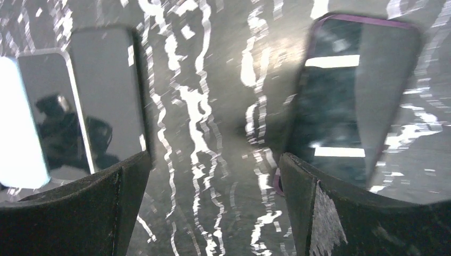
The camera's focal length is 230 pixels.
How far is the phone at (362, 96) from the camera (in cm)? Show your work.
Real span ≈ 7.4 cm
Edge pixels: (301, 73), (397, 110)
Span in the image = √((397 − 301)² + (110 − 73)²) = 103 px
Depth = focal length × real span ÷ span in the image = 230 × 7.4 ÷ 103 = 16.5 cm
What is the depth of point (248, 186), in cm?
22.1
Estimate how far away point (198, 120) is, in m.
0.218
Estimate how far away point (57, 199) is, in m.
0.073
